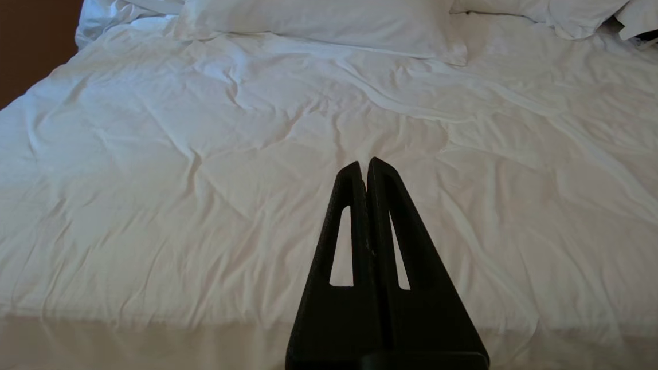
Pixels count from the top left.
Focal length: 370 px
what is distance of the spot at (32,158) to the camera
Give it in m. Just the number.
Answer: 0.662
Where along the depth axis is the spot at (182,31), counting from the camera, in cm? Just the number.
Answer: 105.3
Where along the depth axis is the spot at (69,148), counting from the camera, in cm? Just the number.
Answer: 68.3
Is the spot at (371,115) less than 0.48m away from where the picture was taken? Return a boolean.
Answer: False
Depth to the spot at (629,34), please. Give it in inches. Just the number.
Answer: 33.9
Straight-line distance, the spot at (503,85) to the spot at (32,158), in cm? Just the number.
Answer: 94.8
